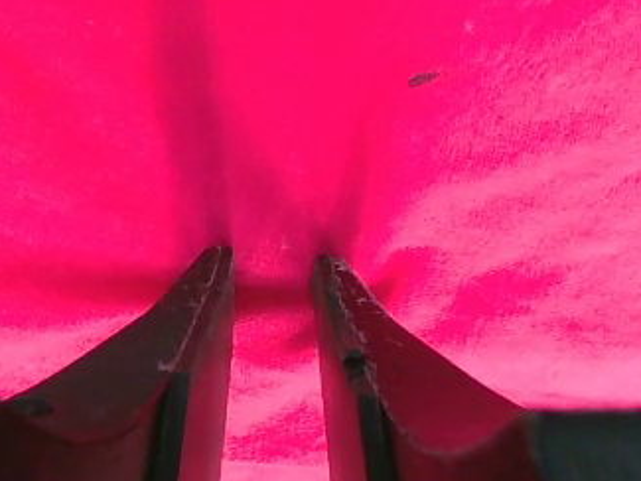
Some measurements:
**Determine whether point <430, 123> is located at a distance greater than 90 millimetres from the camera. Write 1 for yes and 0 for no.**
1

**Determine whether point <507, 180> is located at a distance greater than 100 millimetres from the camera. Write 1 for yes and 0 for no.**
1

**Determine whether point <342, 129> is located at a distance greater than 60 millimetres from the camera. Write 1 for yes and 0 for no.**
1

